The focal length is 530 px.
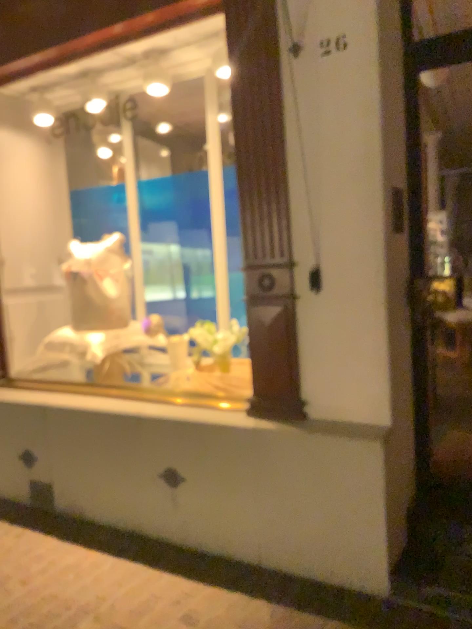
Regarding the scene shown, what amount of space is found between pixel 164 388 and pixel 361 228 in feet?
5.13

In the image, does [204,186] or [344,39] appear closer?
[344,39]

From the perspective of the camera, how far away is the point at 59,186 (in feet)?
14.2

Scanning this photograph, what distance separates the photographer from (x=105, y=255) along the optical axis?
3678mm

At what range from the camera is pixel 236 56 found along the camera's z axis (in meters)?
2.48

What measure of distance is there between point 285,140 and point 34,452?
7.79 ft

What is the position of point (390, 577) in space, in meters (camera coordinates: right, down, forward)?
(0.67, 1.16, 2.31)

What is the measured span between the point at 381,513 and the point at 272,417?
0.63 metres

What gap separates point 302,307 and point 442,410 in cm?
214

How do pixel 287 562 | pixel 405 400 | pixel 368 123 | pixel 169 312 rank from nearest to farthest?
pixel 368 123, pixel 287 562, pixel 405 400, pixel 169 312

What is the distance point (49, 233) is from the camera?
423 centimetres

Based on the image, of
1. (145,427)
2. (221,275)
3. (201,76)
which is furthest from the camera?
(221,275)

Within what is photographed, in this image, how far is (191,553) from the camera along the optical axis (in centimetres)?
273

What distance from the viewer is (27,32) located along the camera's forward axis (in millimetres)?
3115

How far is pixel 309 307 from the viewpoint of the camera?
96.7 inches

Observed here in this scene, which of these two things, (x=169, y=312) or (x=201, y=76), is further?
(x=169, y=312)

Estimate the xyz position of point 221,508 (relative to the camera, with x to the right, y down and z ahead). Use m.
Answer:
(-0.07, 0.99, 2.63)

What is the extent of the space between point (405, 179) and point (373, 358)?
891mm

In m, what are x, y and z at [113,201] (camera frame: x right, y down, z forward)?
(-0.93, -0.81, 4.08)

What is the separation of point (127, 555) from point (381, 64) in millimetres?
2672

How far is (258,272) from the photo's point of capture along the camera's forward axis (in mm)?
2531

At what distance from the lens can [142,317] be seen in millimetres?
4039

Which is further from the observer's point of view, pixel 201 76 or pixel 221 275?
pixel 221 275
